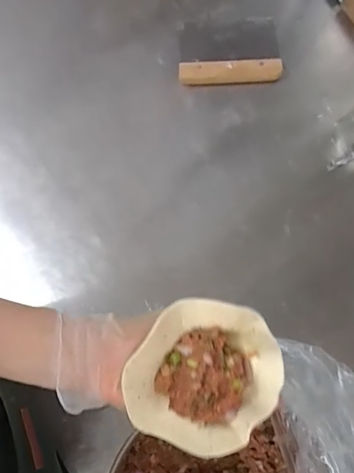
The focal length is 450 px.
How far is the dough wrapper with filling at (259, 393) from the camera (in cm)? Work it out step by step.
Edge pixels: (120, 378), (283, 378)
Real size ~ 12.5 cm
Apparent size = 283 - 120 = 163 px
Distance from the camera = focal length * real size / apparent size = 450 * 12.5 / 163 = 34.5 cm
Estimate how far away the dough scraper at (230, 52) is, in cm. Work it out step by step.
Edge pixels: (178, 57), (279, 52)
Real size ~ 15.1 cm
Apparent size = sqrt((279 - 178)**2 + (57 - 52)**2) = 101 px
Distance from the camera = focal length * real size / apparent size = 450 * 15.1 / 101 = 67.3 cm
